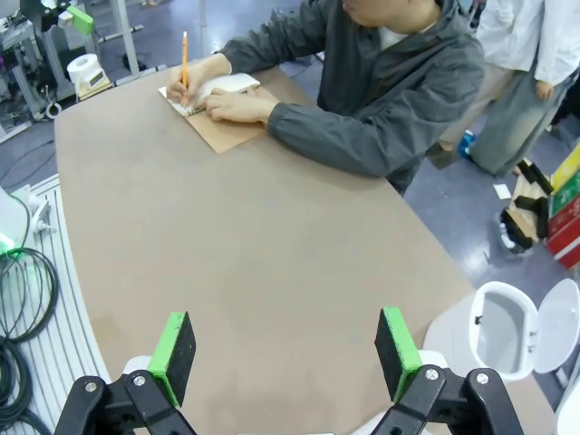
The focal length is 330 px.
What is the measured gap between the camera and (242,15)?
110.43 inches

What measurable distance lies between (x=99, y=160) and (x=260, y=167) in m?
0.341

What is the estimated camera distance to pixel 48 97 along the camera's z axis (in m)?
1.775

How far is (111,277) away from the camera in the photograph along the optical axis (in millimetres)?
475

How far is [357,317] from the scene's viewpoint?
1.591 ft

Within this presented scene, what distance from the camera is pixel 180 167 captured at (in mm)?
602

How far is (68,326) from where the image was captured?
1.794 feet

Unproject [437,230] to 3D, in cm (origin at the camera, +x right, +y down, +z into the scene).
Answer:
(80.5, 2.1, 167.6)

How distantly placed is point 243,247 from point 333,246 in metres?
0.150

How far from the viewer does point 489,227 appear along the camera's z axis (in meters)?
1.740

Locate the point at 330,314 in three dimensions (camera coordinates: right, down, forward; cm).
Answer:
(6.1, 13.3, 48.4)

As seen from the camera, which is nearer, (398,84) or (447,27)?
(447,27)

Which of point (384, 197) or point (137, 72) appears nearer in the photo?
point (384, 197)

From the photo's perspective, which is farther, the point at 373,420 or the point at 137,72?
the point at 137,72

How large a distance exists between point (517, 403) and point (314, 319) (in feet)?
1.324

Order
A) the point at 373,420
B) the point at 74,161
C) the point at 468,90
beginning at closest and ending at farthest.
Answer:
the point at 373,420 < the point at 468,90 < the point at 74,161

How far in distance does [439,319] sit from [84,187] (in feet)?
2.227

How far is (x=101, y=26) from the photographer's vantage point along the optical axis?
252.7 centimetres

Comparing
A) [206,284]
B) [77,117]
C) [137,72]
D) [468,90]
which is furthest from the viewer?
[137,72]

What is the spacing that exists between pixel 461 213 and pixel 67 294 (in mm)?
1916

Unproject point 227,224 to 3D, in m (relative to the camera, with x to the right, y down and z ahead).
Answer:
(-0.106, -0.004, 0.547)

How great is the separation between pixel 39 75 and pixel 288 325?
2.562m

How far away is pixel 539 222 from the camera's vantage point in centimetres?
172.5
